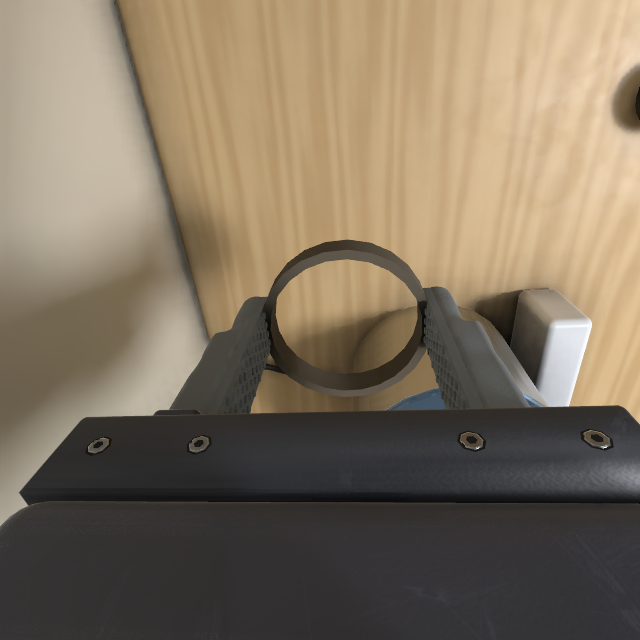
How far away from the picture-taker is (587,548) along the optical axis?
49 mm

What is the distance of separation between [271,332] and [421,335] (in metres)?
0.061

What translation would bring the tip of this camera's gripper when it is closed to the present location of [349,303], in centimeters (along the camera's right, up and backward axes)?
(1.6, 1.2, -18.5)

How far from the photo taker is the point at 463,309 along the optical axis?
0.338 meters

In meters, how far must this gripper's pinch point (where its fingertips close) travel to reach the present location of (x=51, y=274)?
0.152

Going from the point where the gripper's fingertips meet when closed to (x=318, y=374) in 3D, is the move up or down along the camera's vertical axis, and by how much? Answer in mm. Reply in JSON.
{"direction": "down", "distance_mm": 28}

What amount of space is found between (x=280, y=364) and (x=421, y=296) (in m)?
0.066

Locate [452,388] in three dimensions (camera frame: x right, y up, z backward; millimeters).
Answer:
(38, -20, -110)

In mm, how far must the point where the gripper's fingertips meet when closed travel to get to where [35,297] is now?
150

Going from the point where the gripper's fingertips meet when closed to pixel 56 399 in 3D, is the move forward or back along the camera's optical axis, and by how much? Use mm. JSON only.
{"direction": "forward", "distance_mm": 30}

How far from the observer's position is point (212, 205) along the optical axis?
12.34 inches

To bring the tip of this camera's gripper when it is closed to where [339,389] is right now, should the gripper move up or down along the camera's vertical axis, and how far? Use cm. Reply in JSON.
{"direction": "down", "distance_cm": 3.4}

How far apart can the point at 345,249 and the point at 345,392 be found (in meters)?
0.066

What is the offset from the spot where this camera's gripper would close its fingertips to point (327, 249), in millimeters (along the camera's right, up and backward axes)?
(-8, 23, 23)

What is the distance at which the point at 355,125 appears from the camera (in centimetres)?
27.8

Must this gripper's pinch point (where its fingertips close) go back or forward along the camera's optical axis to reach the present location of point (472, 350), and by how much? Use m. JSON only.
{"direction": "back", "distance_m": 0.051}

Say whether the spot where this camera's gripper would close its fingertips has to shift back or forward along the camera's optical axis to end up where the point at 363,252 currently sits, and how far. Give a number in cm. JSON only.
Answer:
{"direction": "back", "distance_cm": 2.6}

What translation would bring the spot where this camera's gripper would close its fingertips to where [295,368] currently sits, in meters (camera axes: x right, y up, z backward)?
(-0.022, -0.025, -0.005)

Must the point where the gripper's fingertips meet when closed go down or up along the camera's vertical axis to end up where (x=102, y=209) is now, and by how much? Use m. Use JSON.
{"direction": "up", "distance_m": 0.065}

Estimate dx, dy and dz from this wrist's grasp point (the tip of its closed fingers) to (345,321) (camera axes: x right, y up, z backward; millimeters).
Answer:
(13, -5, -194)
